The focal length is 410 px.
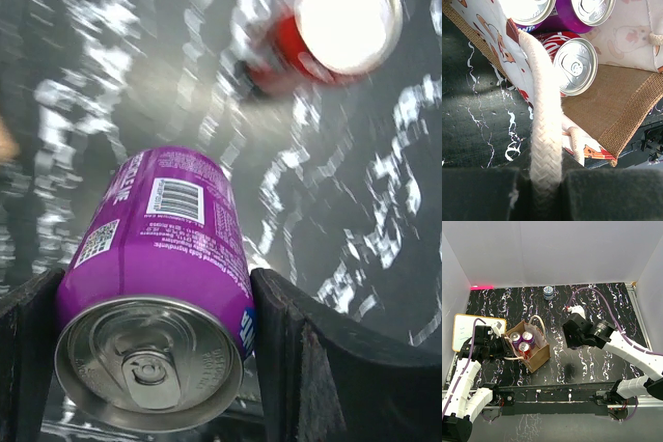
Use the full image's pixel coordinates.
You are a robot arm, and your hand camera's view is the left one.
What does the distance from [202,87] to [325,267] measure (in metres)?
0.190

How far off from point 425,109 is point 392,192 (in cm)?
7.3

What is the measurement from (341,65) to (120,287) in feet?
0.605

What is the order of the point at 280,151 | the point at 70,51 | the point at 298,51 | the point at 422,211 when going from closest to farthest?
the point at 298,51 → the point at 70,51 → the point at 280,151 → the point at 422,211

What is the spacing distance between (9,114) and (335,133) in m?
0.266

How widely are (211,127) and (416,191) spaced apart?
0.625 ft

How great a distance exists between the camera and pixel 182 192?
0.143m

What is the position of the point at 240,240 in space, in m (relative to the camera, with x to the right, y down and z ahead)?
(0.007, 0.007, 0.148)

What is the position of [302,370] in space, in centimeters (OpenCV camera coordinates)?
(1.7, 3.2, 8.9)

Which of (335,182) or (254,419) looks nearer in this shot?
(335,182)

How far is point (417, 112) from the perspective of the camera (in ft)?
1.182

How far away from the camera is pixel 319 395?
7.9 centimetres

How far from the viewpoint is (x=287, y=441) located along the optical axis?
3.89 inches

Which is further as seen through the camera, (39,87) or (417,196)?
(417,196)

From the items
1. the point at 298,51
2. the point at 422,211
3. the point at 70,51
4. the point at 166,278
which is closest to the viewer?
the point at 166,278

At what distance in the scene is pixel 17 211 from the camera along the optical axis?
1.062 ft

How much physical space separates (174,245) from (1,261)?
278mm

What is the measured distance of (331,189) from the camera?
36.2cm

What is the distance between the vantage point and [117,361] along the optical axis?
0.111m

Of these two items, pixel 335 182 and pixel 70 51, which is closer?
pixel 70 51

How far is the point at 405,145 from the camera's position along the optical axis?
365 mm

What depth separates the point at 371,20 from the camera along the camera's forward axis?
0.223 metres

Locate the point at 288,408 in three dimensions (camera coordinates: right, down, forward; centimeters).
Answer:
(1.6, 4.5, 9.8)
